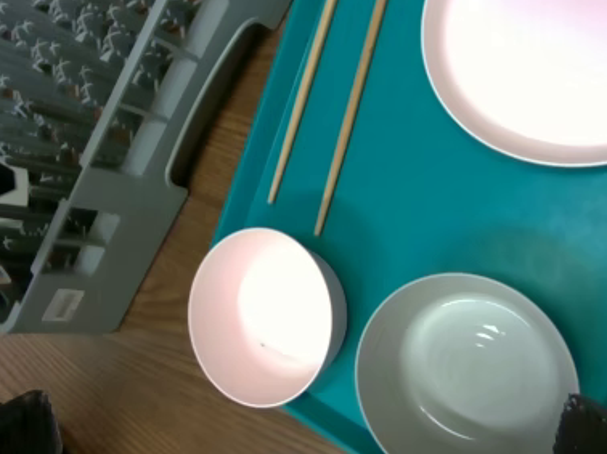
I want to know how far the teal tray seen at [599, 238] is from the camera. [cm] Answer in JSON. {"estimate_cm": 29.4}
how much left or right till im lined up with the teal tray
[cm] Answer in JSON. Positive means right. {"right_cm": 16.7}
